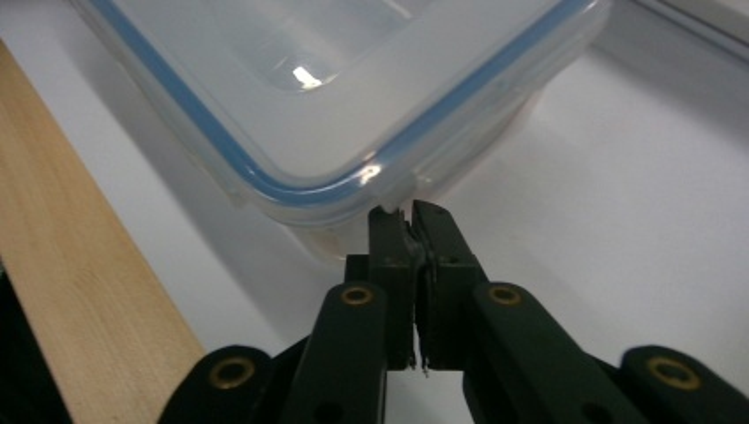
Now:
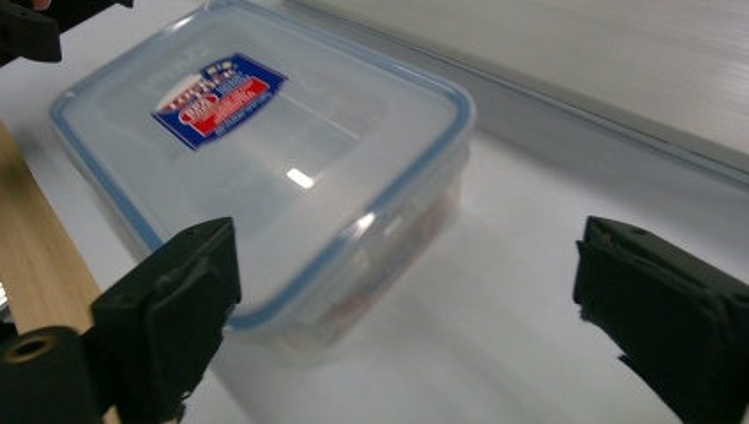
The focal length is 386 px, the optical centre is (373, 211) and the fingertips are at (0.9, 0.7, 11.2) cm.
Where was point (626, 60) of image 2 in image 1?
out of view
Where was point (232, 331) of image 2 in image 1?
[281, 206]
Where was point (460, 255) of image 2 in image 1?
[526, 165]
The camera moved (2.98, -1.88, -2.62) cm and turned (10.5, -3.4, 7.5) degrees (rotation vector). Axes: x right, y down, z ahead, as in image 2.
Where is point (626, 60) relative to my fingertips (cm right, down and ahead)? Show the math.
Match in image 1: out of view, so can't triangulate
Estimated depth ≈ 21.3 cm
Right of the camera ≈ 14.1 cm
Down from the camera ≈ -8.4 cm
Offset = (right, down, depth) − fingertips = (14.1, -8.4, 21.3) − (0.9, 0.7, 11.2) = (13.2, -9.1, 10.1) cm
Between the fingers? no
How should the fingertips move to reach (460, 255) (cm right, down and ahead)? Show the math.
Match in image 1: (526, 165)
Lens distortion: small
Without the rotation = (526, 165) rotated by (-10.5, 3.4, -7.5) degrees = (549, 214)
Shift in x = 549 − 460 = 89 px
Pixels from centre = 549 − 373 = 176 px
Depth = (focal length × move right − pixels from centre × move ahead) / shift = (386 × 2.98 − 176 × (-2.62)) / 89 = (1150.28 − (-461.12)) / 89 = 1611.4 / 89 = 18.1 cm
Right of the camera = (x − centre x) × depth / focal length = (460 − 373) × 18.1 / 386 = 4.1 cm
Down from the camera = (y − centre y) × depth / focal length = (255 − 211) × 18.1 / 386 = 2.1 cm
Offset = (right, down, depth) − fingertips = (4.1, 2.1, 18.1) − (0.9, 0.7, 11.2) = (3.2, 1.4, 6.9) cm
Between the fingers? no
